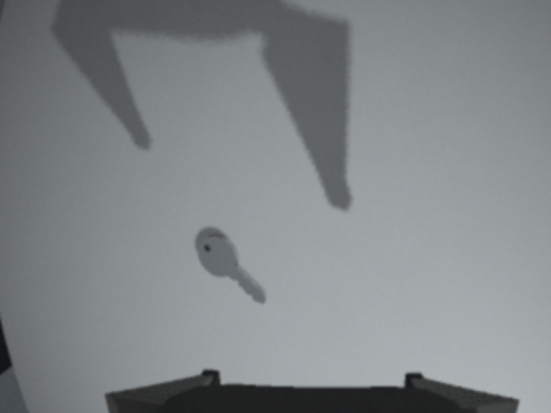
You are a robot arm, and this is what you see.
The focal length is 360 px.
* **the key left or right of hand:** left
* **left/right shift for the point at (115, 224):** 0.120 m to the left
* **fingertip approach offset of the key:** 0.057 m
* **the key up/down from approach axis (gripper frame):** 0.036 m up
